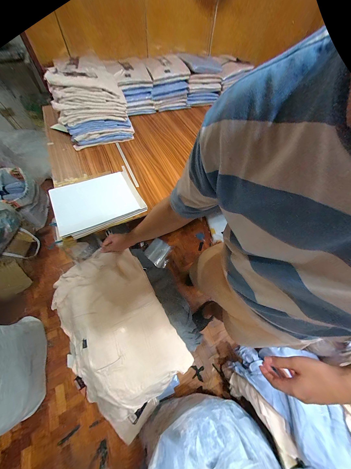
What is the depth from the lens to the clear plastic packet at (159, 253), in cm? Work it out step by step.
Edge pixels: (148, 245), (167, 263)
Actual size across the view ≈ 22.3 cm
Apparent size = √((167 - 148)² + (263 - 245)²) = 26 px
Focal length ≈ 160 px
Distance from the camera = focal length · actual size / apparent size = 160 · 22.3 / 26 = 137.2 cm
